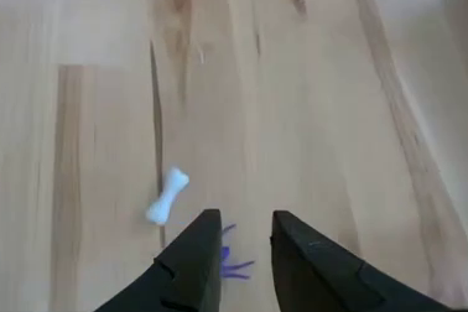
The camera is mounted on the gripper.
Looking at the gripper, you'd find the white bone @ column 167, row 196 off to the left in this shot.
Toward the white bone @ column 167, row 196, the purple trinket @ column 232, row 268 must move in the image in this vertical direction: up.
